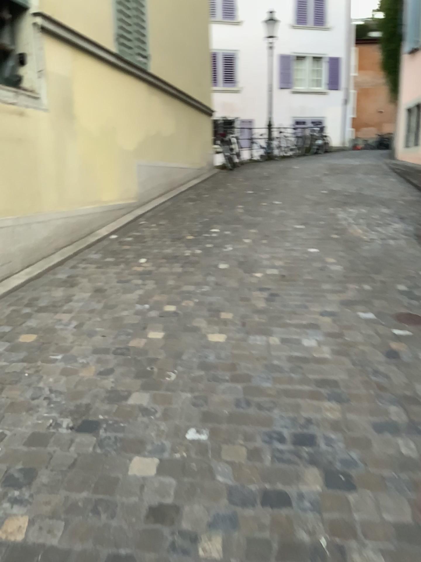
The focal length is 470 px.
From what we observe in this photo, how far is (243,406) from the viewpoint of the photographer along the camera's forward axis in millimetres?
2078

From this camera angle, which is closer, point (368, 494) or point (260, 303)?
point (368, 494)

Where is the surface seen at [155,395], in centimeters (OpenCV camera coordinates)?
(-25, 55, 216)

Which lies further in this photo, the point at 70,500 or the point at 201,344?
the point at 201,344

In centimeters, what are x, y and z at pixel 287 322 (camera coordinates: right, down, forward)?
(48, 29, 289)

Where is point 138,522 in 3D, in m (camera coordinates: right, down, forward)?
(-0.23, 0.79, 1.49)

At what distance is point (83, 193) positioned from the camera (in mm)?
4836

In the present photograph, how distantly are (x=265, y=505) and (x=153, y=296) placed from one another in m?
1.96

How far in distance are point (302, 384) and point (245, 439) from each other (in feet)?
1.63

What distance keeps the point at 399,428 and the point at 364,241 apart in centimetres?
289

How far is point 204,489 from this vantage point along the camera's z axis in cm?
162

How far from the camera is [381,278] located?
358 centimetres

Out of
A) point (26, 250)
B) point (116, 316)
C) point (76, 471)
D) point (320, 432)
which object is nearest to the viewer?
point (76, 471)

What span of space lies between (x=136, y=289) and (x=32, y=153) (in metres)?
1.54

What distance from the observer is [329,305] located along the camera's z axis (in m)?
3.13

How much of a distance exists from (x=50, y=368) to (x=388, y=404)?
164cm

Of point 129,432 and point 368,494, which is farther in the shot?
point 129,432

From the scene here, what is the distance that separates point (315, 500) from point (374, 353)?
112cm

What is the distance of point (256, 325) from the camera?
287 centimetres

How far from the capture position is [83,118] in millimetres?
4836

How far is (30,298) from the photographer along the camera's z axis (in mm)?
3309

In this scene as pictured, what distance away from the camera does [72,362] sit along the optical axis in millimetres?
2449

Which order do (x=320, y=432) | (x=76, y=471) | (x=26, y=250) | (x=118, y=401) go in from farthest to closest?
(x=26, y=250) > (x=118, y=401) > (x=320, y=432) > (x=76, y=471)
